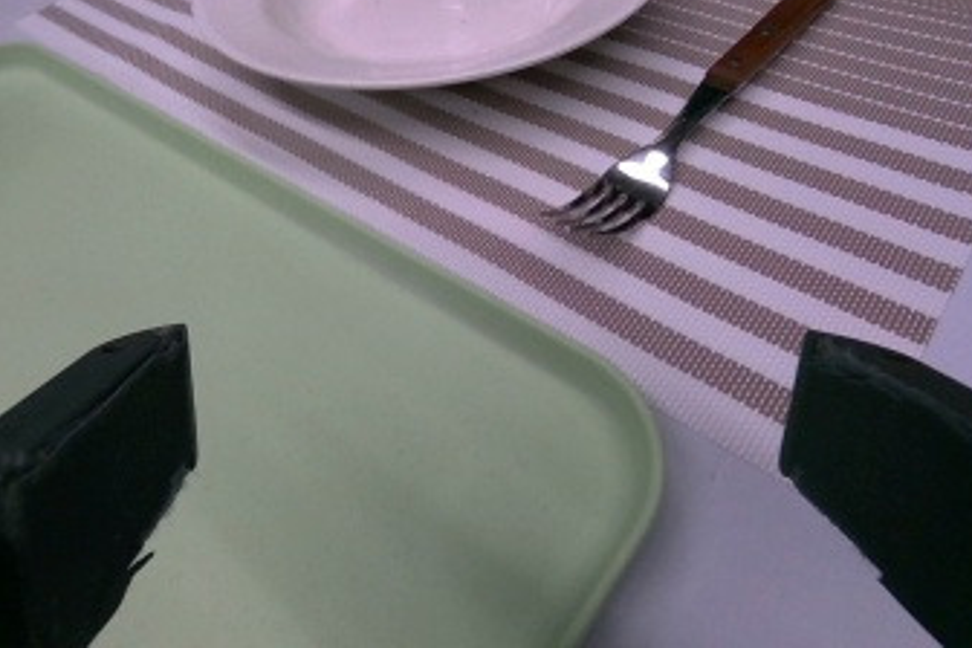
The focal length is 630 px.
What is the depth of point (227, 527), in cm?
16.1
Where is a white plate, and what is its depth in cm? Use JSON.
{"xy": [328, 18], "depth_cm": 30.1}
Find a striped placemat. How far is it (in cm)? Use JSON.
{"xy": [846, 172], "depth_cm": 21.0}
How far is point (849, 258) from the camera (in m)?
0.189
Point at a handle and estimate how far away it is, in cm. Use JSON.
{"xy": [770, 33], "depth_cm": 24.9}
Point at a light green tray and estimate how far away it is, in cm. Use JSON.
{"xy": [415, 510], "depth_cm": 15.7}
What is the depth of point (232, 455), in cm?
17.3
